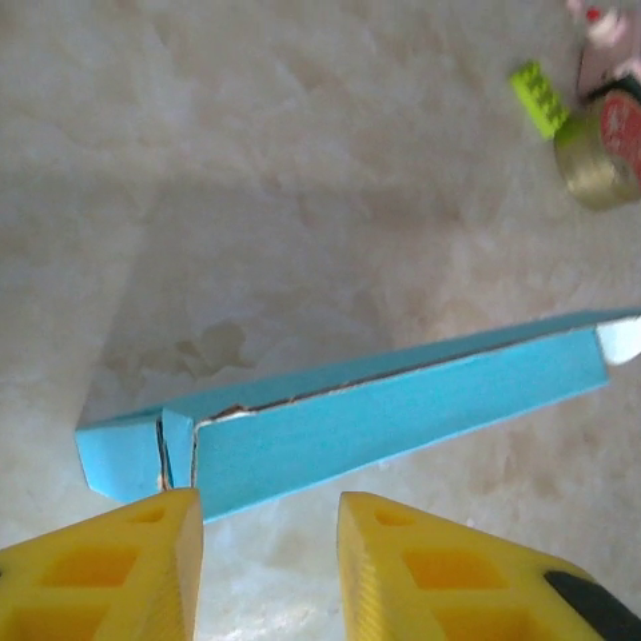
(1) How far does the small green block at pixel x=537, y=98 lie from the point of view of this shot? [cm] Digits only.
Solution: 45.2
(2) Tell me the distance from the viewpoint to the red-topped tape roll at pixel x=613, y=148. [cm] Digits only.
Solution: 44.0
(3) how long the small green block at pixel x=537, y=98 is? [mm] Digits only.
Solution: 63
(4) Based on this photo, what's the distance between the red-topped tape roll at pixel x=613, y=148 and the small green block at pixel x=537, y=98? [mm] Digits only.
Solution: 77
